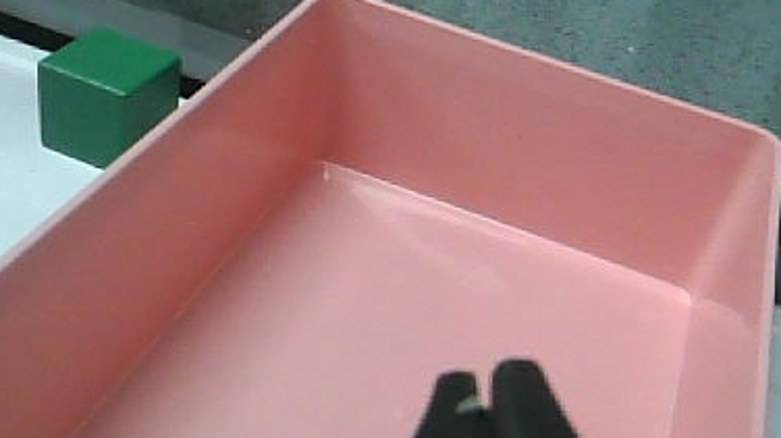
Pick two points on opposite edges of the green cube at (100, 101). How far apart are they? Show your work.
Actual span ≈ 6.6 cm
Opposite edges: (79, 159), (125, 37)
Apparent span = √((125 − 79)² + (159 − 37)²) = 130 px
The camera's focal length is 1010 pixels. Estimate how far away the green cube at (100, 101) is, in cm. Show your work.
Depth = focal length × actual span ÷ apparent span = 1010 × 6.6 ÷ 130 = 51.3 cm
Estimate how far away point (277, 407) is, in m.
0.402
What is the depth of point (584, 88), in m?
0.481
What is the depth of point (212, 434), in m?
0.385
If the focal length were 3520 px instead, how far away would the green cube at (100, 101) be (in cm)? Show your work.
Depth = focal length × actual span ÷ apparent span = 3520 × 6.6 ÷ 130 = 178.7 cm
